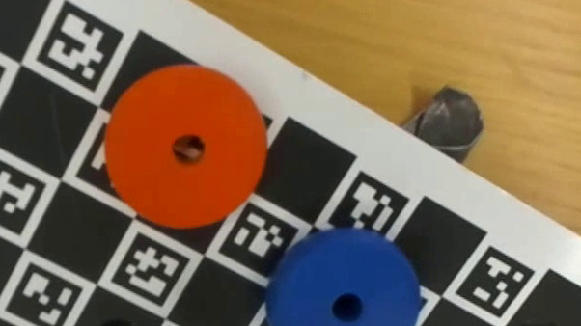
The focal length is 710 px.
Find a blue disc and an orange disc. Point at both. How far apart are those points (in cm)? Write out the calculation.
Blue disc: at (342, 288), depth: about 17.1 cm
Orange disc: at (183, 134), depth: about 15.8 cm
Difference in the image plane: about 5.2 cm
Depth difference = 17.1 - 15.8 = 1.3 cm
Distance = sqrt(difference in the image plane^2 + depth difference^2) = sqrt(5.2^2 + 1.3^2) = 5.4 cm
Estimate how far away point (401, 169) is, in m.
0.172
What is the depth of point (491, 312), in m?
0.186
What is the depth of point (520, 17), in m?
0.185
